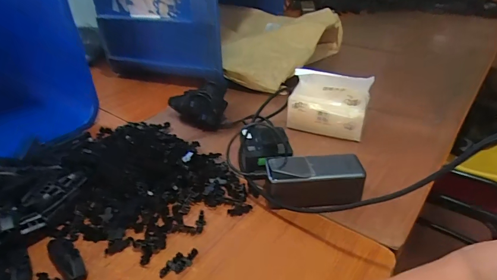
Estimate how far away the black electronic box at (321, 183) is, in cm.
47.7
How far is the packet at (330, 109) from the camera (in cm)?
60.7
